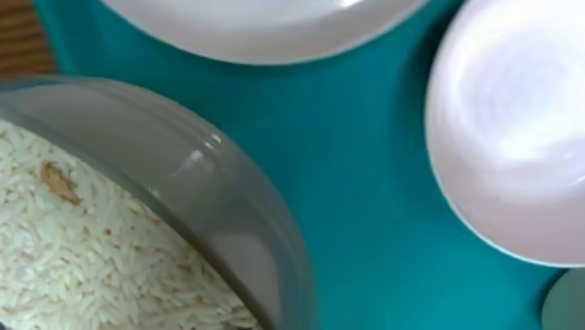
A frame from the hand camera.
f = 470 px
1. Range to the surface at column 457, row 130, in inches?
7.8 in from the camera.
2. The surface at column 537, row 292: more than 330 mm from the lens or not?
no
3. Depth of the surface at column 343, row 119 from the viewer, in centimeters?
Depth: 21.4 cm.
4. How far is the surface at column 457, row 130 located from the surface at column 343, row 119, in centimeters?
I get 5.0 cm.
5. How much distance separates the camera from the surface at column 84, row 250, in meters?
Looks like 0.127 m.
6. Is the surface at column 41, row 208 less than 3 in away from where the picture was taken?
no
